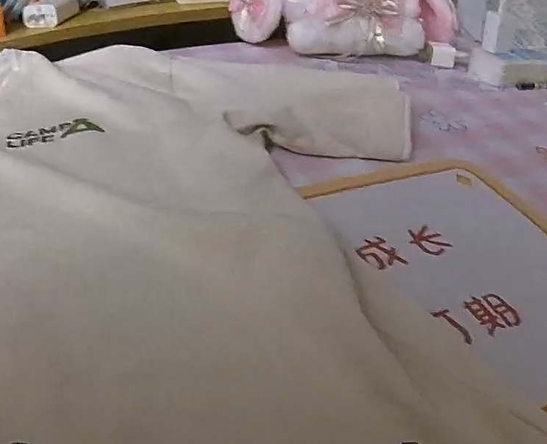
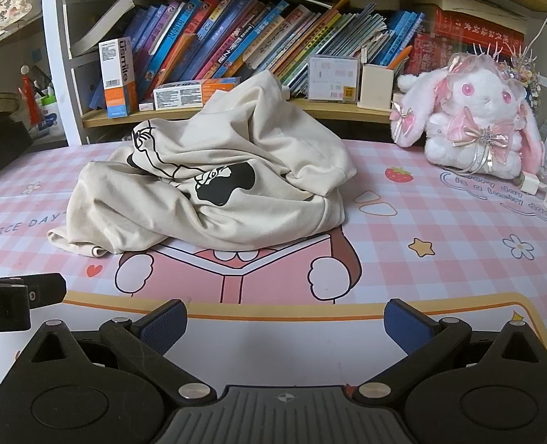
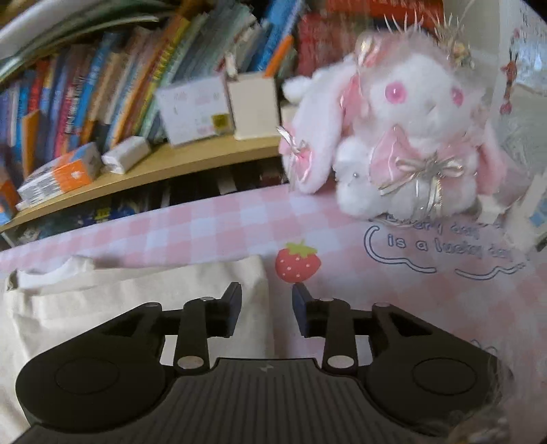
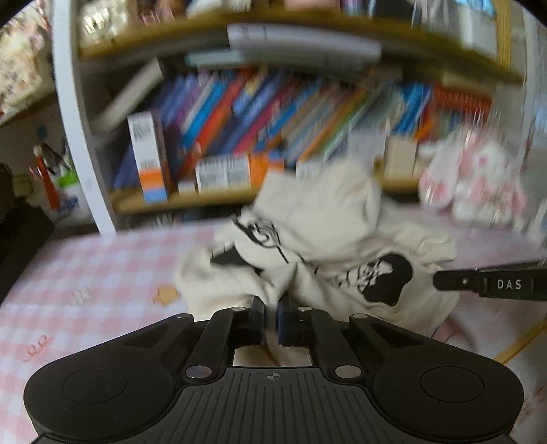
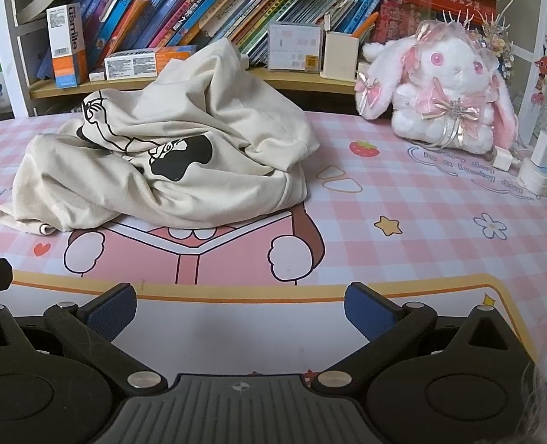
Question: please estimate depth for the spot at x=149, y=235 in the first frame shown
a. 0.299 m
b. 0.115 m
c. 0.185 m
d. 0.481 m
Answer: a

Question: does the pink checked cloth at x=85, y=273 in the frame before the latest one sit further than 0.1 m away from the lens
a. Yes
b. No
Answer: a

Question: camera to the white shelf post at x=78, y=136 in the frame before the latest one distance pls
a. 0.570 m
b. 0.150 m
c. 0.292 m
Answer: c

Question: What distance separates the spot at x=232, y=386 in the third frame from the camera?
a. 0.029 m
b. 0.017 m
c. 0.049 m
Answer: c

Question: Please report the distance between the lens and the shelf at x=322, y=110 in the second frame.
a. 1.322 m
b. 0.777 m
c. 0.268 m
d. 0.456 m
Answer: d

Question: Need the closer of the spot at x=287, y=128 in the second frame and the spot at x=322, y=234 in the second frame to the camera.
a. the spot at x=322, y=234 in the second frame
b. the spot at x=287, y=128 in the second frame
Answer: a

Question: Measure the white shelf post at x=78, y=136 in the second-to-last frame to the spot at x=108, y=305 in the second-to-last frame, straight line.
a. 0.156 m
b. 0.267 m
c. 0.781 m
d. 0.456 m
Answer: b

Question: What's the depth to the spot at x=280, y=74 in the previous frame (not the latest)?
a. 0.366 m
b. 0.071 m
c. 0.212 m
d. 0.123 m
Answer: a

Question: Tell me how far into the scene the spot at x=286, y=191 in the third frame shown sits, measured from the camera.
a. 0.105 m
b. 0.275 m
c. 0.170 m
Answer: b

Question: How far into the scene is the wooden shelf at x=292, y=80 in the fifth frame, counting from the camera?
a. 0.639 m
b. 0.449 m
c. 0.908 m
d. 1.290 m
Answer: b

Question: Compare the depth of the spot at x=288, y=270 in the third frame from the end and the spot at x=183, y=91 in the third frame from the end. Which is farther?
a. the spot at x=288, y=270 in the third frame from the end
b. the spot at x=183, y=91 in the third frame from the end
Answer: b

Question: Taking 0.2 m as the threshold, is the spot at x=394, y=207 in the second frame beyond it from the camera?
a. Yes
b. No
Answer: a

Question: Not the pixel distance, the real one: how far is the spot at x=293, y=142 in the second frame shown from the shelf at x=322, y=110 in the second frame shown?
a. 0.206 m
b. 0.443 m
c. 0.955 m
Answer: a

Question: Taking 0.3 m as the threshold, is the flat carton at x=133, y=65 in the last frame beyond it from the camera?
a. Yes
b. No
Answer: a

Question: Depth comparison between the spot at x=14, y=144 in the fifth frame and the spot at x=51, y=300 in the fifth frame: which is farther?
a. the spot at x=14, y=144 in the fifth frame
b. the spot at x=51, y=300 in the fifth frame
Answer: a

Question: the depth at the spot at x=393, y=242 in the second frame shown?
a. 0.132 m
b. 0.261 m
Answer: b

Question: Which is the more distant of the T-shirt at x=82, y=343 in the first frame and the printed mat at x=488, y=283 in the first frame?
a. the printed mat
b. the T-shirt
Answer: a

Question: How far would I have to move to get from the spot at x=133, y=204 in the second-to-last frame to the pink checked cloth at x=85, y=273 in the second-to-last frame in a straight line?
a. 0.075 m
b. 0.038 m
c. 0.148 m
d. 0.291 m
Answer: c

